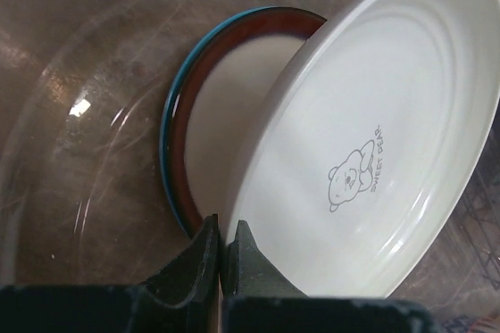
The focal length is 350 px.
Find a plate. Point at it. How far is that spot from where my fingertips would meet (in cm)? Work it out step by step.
Where the fingertips would meet: at (229, 226), depth: about 14.9 cm
Plate: at (223, 79), depth: about 23.0 cm
Ahead = object depth - fingertip depth = 23.0 - 14.9 = 8.1 cm
Right of the fingertips: about -0.7 cm
Down from the fingertips: about -8.7 cm
Total distance = sqrt(ahead^2 + right^2 + down^2) = sqrt(8.1^2 + (-0.7)^2 + (-8.7)^2) = 11.9 cm
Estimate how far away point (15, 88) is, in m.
0.194
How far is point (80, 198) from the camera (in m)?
0.220
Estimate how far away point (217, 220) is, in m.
0.136
